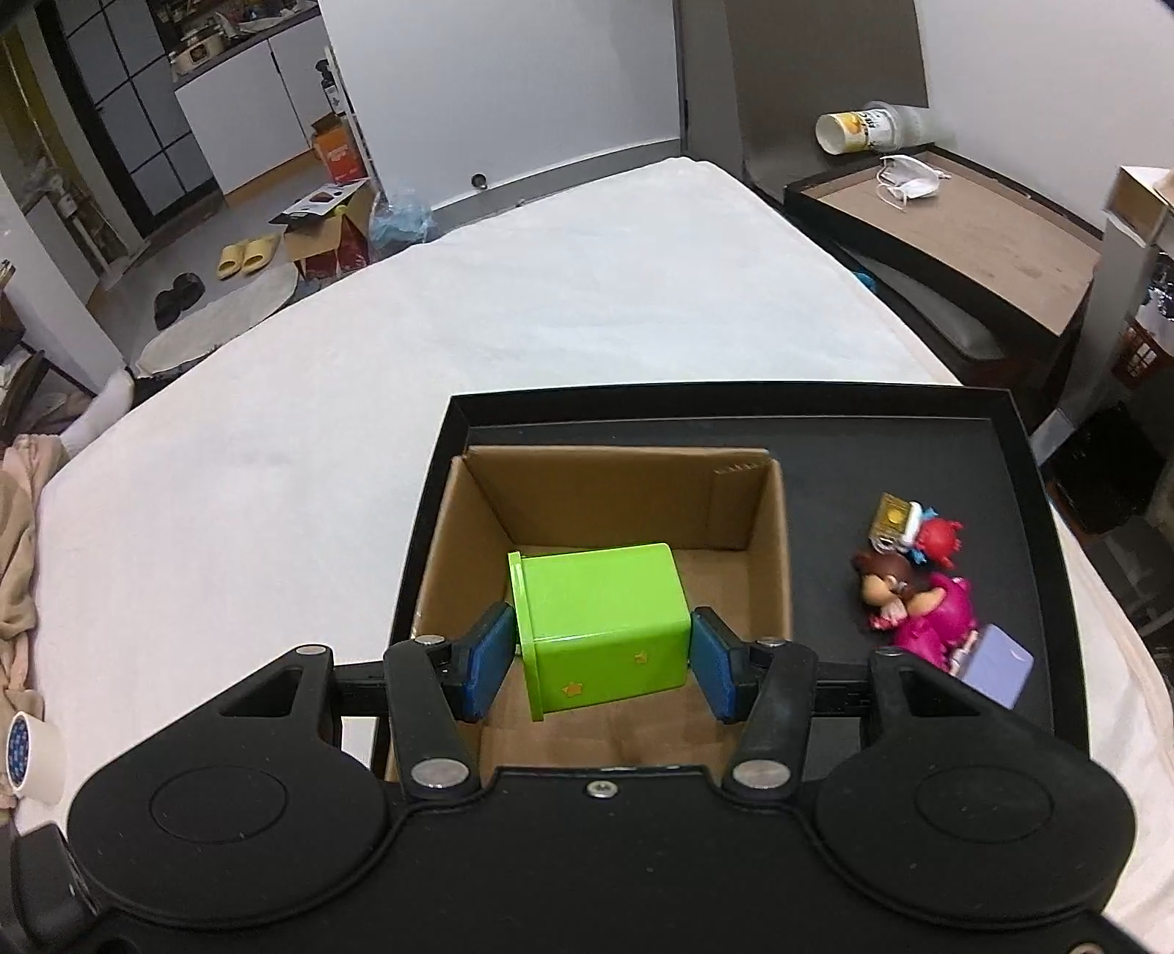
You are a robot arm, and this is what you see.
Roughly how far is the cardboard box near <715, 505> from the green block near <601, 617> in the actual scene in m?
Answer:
About 0.15 m
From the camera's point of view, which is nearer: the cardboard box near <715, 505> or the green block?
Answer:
The green block
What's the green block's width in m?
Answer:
About 0.04 m
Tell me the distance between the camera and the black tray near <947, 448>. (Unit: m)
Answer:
About 0.33 m
